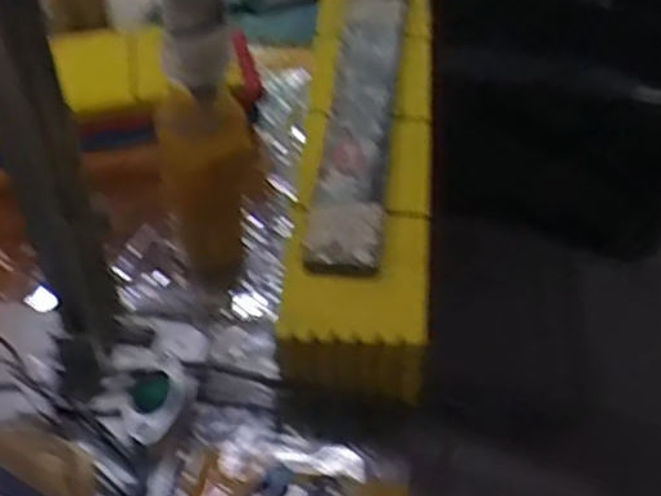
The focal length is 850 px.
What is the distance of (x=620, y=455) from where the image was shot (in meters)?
1.511

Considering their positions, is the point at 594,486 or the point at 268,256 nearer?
the point at 268,256

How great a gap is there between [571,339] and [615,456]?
0.259 metres

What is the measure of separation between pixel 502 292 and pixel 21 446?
102.0 cm

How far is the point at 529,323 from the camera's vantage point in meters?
1.384

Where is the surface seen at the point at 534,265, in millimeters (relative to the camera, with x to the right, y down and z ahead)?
(292, 28, 1305)

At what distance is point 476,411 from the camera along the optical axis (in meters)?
1.505

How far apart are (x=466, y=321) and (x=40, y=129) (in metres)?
1.103

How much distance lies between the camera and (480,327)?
4.602ft

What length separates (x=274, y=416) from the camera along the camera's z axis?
502mm

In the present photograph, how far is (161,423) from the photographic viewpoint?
443 millimetres

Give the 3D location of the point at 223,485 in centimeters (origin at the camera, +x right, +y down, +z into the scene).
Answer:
(-5.8, 12.9, 45.4)

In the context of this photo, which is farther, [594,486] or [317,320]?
[594,486]

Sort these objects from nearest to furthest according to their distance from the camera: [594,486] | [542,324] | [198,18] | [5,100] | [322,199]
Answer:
[5,100] → [198,18] → [322,199] → [542,324] → [594,486]

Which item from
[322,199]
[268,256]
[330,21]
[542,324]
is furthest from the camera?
[542,324]

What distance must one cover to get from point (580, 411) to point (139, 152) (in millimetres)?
1146

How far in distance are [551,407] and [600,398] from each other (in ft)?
0.251

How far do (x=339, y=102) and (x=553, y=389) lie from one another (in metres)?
1.004

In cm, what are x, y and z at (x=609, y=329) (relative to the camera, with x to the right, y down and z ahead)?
(42.3, 12.9, 138.7)

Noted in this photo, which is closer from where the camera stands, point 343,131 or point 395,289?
point 395,289

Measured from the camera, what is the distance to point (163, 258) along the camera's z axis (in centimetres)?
59.6

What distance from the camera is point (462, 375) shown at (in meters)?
1.465

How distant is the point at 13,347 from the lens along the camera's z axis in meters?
0.492
